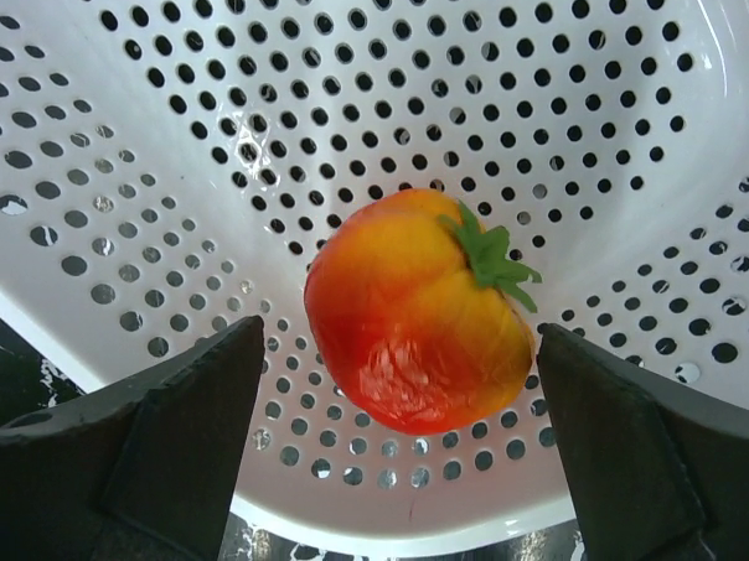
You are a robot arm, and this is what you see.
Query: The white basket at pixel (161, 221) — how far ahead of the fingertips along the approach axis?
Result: 4.5 centimeters
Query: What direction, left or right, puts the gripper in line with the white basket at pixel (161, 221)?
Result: left
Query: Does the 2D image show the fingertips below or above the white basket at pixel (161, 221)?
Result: below
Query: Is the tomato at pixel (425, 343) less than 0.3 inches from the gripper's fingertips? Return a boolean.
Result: false
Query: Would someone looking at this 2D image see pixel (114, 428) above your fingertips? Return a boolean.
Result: false
